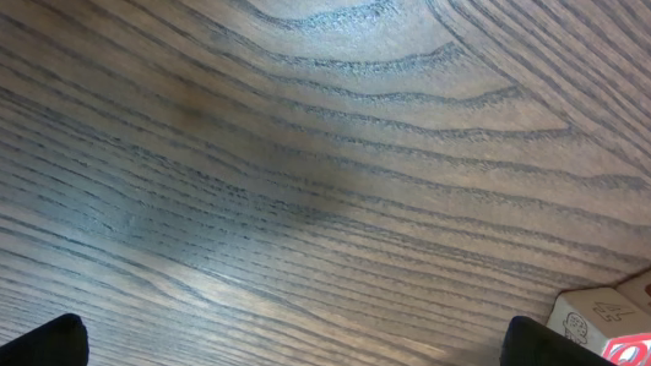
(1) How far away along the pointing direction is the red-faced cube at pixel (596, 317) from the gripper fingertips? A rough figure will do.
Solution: 7 centimeters
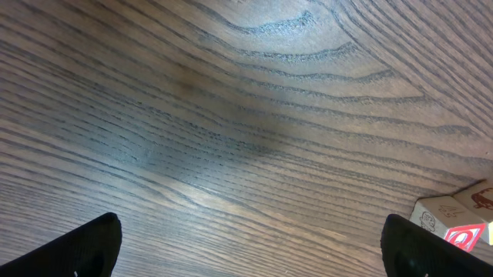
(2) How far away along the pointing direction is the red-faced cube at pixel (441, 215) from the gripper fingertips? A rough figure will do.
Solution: 7 centimeters
